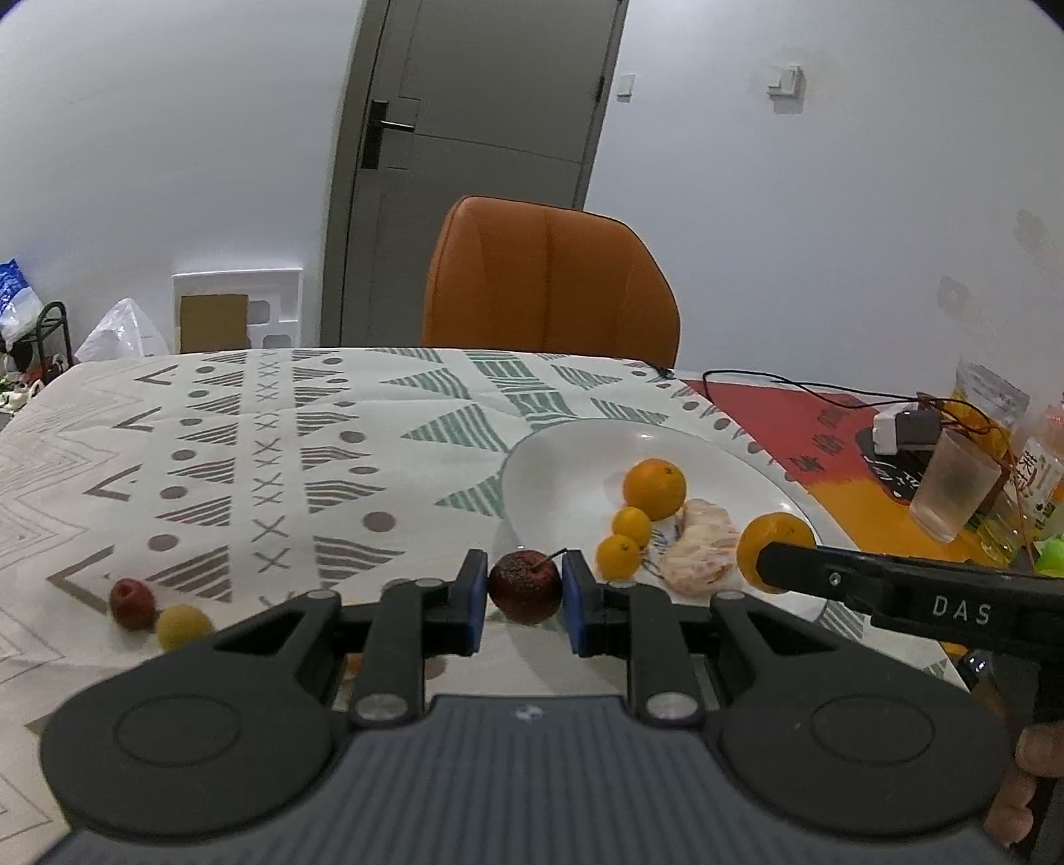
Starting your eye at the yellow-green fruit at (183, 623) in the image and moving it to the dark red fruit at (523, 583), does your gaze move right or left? Right
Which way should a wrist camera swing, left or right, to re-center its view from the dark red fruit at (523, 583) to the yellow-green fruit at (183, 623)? Left
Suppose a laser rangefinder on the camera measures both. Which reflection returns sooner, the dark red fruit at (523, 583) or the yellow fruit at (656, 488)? The dark red fruit
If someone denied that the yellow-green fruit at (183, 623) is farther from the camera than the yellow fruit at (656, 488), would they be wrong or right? Right
